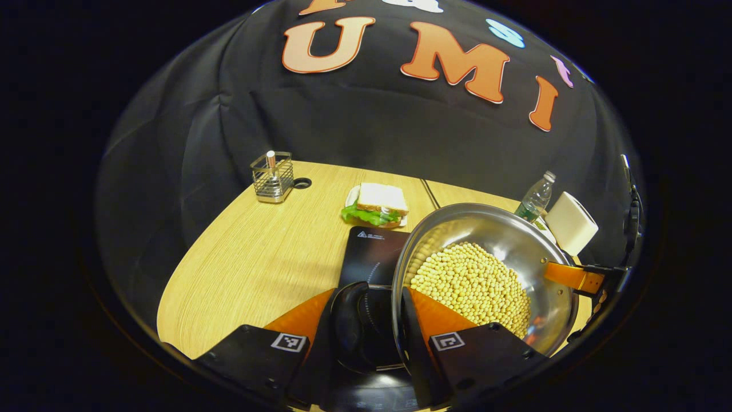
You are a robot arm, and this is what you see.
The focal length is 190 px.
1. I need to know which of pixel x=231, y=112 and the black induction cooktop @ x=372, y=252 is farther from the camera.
Pixel x=231, y=112.
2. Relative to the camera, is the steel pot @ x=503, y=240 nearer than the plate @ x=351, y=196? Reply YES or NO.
YES.
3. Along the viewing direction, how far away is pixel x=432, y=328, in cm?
Around 7.5 cm.
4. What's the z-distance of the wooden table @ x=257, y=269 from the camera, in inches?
Around 9.6 in.
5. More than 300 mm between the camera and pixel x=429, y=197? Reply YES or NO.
YES.
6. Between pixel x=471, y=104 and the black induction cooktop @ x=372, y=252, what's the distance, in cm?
Around 60.1 cm.
